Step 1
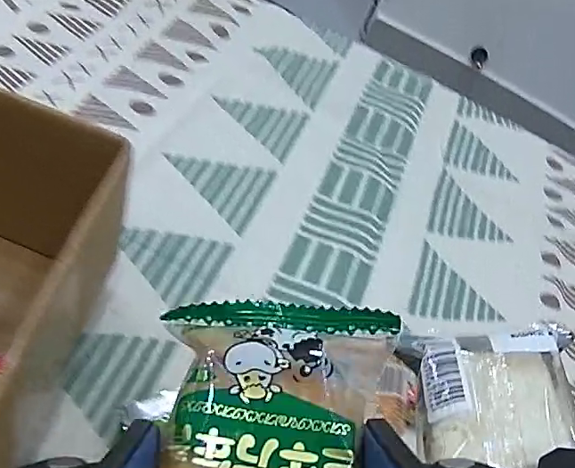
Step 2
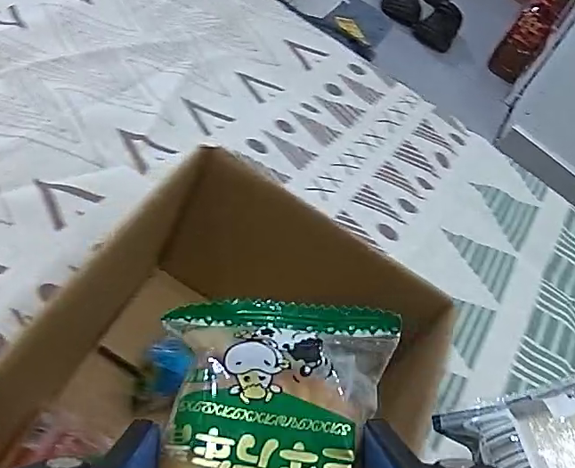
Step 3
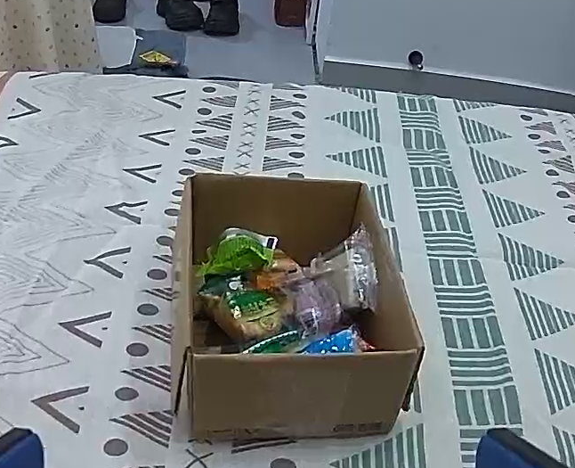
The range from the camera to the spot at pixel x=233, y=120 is 31.6 inches.
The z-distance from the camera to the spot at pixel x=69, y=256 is 22.9 inches.
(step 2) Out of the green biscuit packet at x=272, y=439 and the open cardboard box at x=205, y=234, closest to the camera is the green biscuit packet.
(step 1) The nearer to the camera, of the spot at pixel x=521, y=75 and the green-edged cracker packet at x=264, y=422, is the green-edged cracker packet at x=264, y=422.
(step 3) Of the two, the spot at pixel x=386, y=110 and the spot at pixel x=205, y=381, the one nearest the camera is the spot at pixel x=205, y=381.
